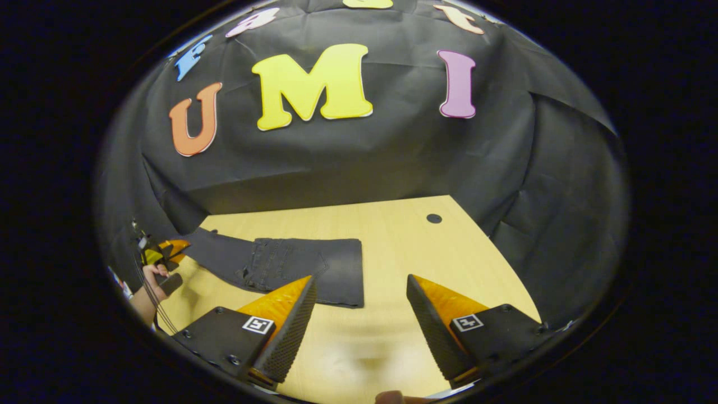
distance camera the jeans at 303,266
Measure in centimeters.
41.1 cm
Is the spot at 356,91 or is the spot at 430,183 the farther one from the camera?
the spot at 430,183
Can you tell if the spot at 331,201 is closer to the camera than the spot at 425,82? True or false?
false
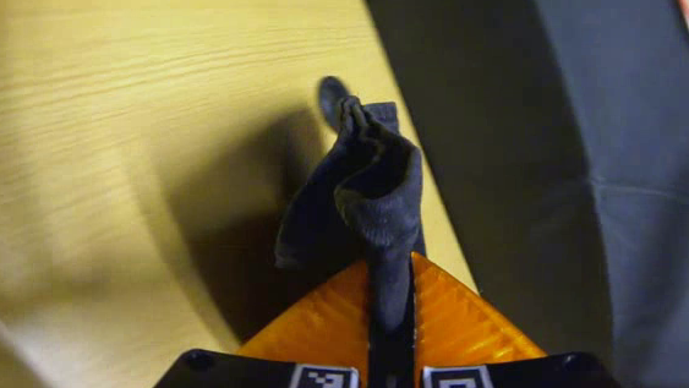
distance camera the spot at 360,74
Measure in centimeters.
37.6 cm
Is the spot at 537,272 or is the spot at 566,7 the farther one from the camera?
the spot at 537,272
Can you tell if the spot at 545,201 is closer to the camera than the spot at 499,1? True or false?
false
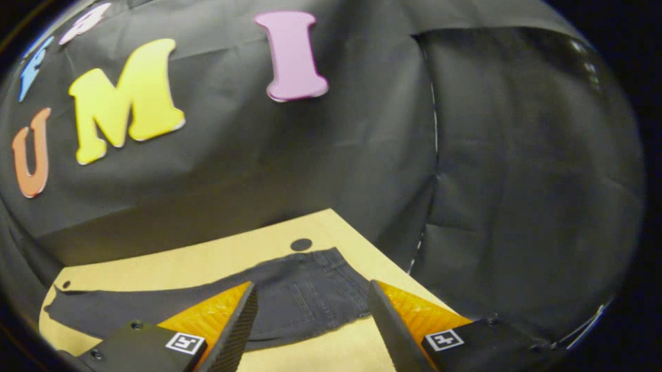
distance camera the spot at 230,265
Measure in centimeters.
42.7 cm
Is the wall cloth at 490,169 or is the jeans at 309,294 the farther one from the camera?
the wall cloth
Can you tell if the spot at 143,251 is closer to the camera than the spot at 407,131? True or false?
true
